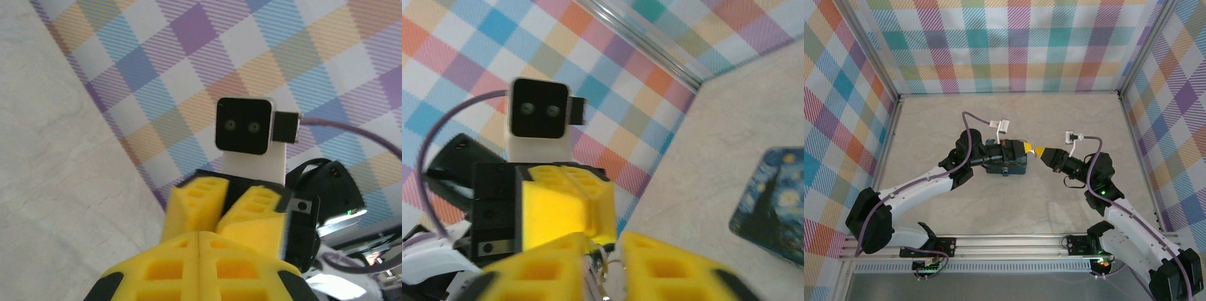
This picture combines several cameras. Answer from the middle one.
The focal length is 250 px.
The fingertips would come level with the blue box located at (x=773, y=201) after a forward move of 16.6 centimeters.
